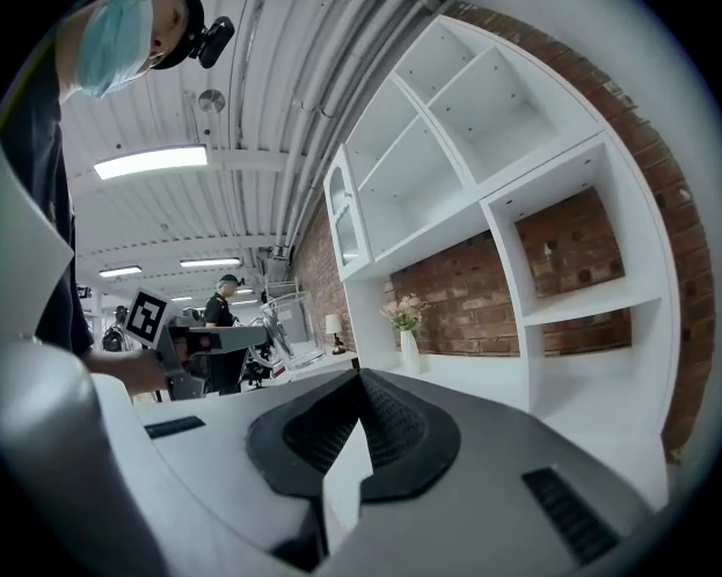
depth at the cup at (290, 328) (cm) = 23
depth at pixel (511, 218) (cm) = 37
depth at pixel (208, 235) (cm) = 267
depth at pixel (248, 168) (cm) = 146
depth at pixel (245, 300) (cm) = 382
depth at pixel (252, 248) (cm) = 367
